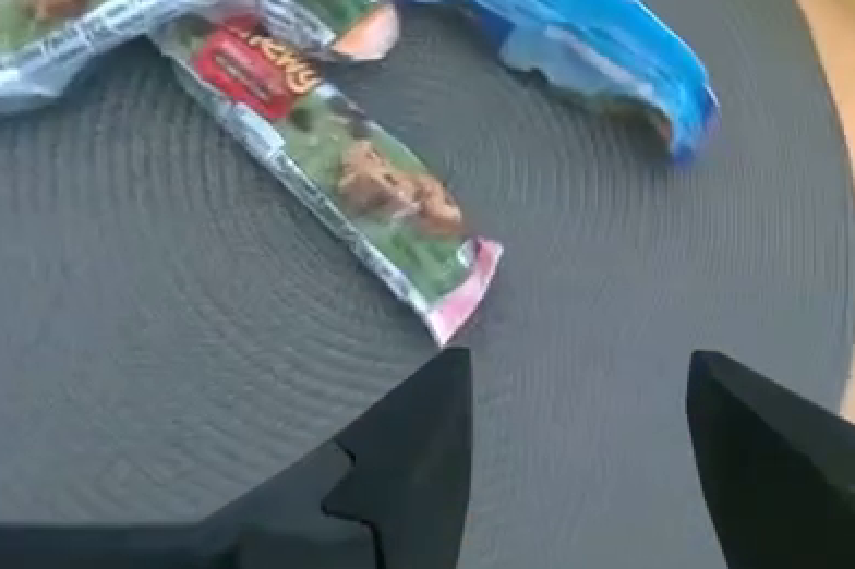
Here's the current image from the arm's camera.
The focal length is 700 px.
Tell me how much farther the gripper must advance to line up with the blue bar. 15.6 centimetres
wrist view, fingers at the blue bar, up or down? Up
